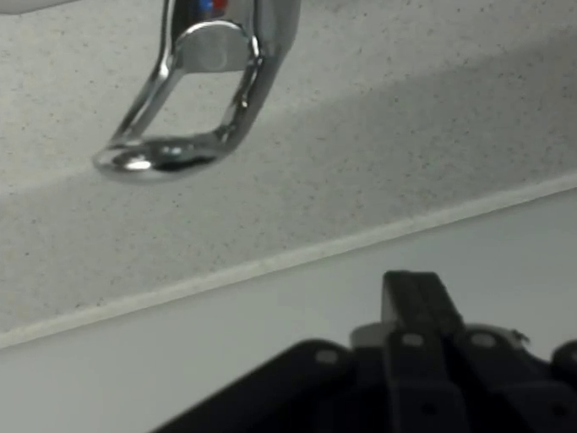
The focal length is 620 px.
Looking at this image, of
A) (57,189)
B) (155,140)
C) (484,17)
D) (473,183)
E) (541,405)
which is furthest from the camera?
(57,189)

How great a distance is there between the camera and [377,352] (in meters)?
0.13

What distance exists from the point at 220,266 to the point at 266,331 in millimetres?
43

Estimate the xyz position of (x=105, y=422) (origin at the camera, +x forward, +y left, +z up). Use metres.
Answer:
(0.287, 0.085, -0.096)

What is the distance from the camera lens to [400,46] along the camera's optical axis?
1.142 feet

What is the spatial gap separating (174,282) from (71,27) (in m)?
0.13

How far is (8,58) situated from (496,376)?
287 mm

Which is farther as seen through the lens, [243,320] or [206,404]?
[243,320]

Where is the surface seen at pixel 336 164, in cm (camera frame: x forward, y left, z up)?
(33.8, -2.6, 2.8)

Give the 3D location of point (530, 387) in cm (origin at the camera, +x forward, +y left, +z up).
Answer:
(10.3, -4.1, -2.9)

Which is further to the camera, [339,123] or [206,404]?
[339,123]

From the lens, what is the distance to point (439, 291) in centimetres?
15.3

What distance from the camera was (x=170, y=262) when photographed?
12.76 inches

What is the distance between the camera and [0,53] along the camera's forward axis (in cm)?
30.7

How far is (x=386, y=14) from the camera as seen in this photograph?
1.086 ft

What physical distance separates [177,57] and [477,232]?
7.04 inches

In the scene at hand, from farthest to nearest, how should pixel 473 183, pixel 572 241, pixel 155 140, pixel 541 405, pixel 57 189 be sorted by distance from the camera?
pixel 57 189
pixel 473 183
pixel 572 241
pixel 155 140
pixel 541 405

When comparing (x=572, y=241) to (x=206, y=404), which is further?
(x=572, y=241)

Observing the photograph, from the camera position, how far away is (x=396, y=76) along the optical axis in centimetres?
36.3

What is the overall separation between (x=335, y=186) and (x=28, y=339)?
180 mm

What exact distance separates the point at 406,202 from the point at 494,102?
8.0 cm

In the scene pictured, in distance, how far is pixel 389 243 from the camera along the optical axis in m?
0.31

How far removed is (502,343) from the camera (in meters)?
0.12
